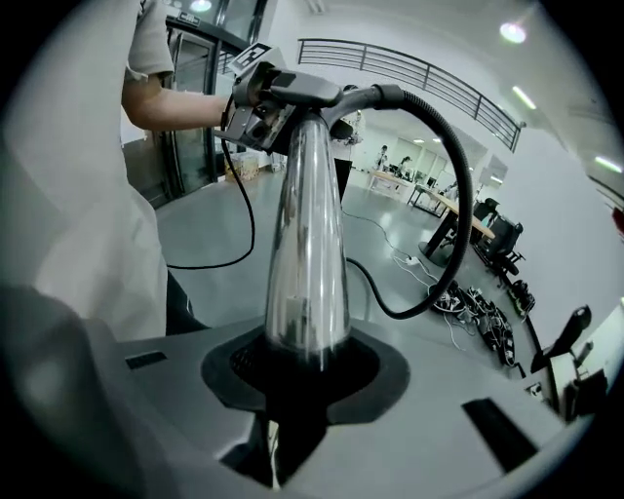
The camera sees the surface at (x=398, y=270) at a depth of 143cm.
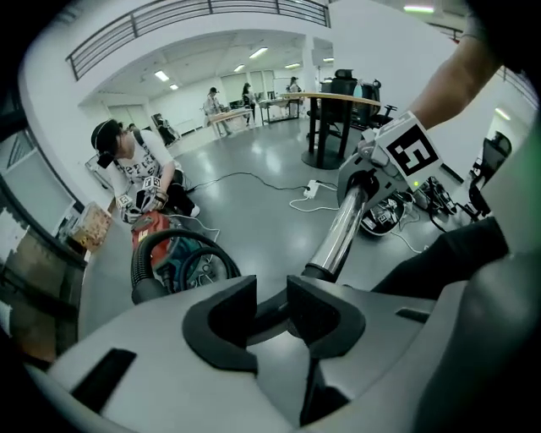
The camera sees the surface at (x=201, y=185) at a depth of 143cm.
